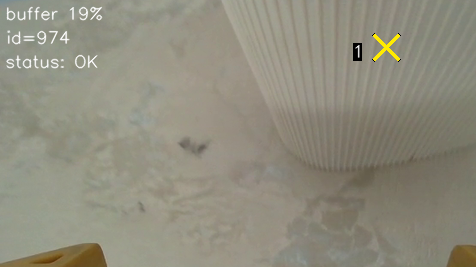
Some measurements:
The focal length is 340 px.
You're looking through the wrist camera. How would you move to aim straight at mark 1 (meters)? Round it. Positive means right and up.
0.05, 0.04
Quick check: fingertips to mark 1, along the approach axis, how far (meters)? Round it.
0.10
